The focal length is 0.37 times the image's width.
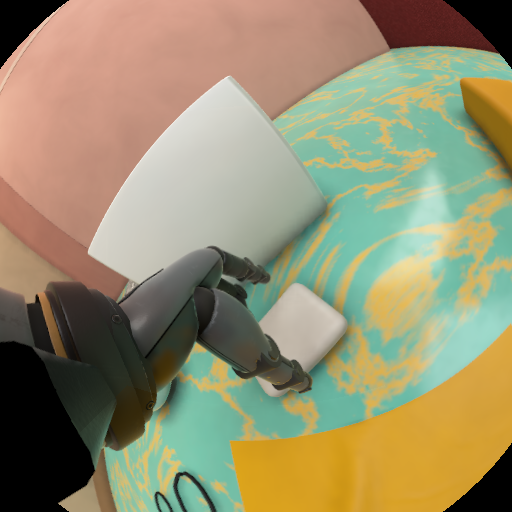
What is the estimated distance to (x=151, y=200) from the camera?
0.19 metres

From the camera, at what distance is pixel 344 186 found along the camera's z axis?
287 millimetres

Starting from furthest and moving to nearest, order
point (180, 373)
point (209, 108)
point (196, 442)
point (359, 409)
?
1. point (180, 373)
2. point (196, 442)
3. point (209, 108)
4. point (359, 409)

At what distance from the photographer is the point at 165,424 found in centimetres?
25.3

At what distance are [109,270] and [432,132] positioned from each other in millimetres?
1529

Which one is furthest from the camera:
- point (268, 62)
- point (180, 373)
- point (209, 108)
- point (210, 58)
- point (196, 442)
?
point (268, 62)

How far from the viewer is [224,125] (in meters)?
0.17

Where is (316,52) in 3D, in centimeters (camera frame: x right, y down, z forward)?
(35.0, -117.6, 60.7)

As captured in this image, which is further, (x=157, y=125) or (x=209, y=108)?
(x=157, y=125)

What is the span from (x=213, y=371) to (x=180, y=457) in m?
0.21

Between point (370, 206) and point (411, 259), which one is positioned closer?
point (411, 259)

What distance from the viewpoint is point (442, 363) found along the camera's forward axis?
0.09 metres

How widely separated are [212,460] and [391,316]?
1.046 feet

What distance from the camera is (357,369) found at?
0.489 ft

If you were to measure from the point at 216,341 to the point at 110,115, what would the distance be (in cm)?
107.8

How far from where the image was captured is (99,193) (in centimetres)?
72.8

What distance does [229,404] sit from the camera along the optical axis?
0.21 m

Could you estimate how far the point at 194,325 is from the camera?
7.2 cm

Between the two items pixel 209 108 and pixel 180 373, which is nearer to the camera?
pixel 209 108

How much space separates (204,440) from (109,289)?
1.26 metres

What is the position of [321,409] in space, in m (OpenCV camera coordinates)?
(0.068, 0.160, 0.146)

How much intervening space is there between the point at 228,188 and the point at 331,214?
0.16 m

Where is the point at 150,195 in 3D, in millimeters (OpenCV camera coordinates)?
(-122, -70, 190)
